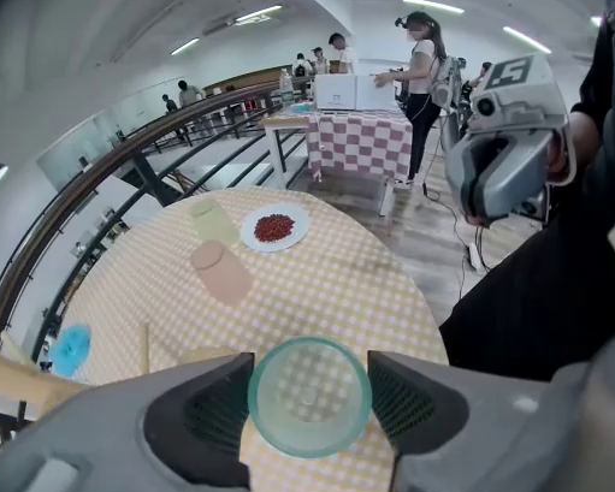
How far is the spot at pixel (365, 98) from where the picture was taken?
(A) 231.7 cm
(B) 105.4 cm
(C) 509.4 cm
B
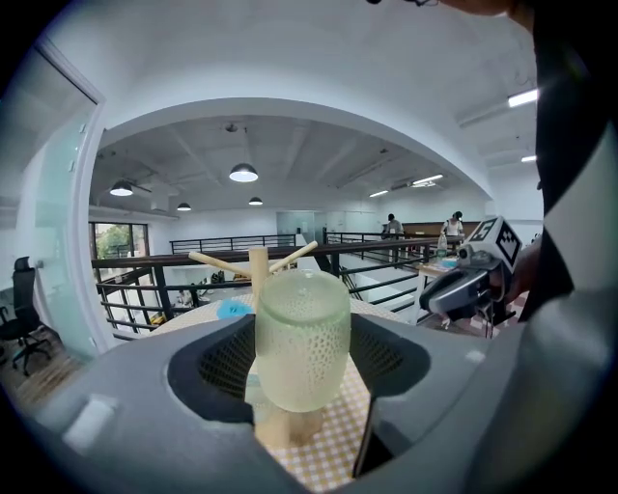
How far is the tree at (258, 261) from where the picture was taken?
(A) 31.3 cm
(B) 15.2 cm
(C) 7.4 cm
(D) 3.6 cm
B
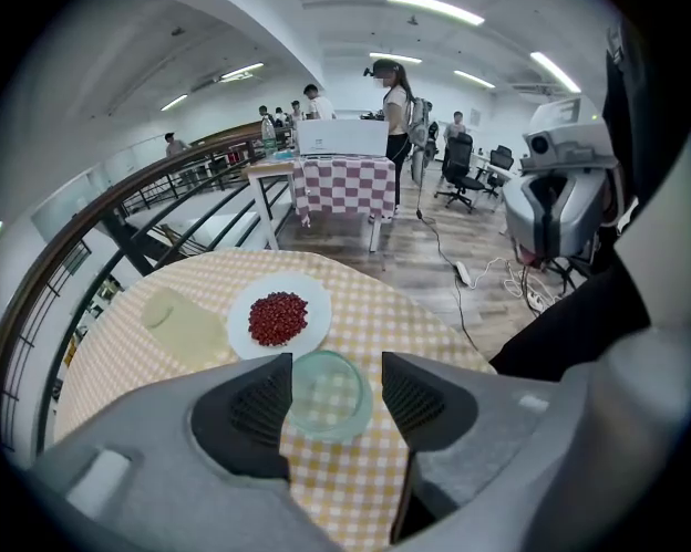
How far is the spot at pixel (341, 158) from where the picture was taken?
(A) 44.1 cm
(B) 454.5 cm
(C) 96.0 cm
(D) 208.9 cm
C
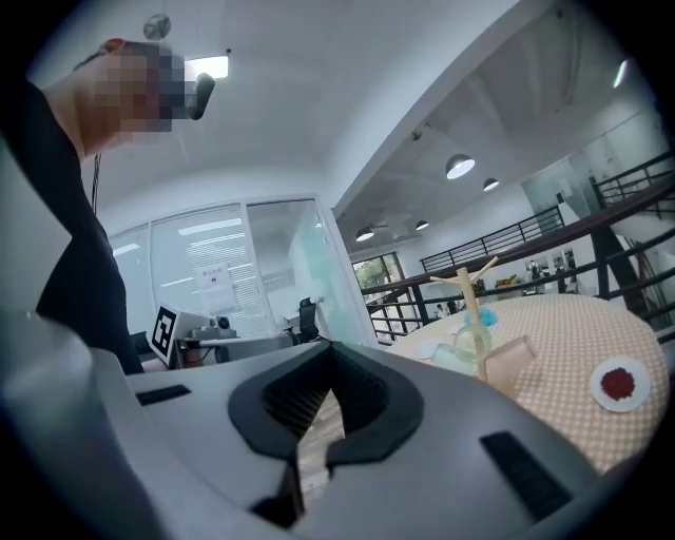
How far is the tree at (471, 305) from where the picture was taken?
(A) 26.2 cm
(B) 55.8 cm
A
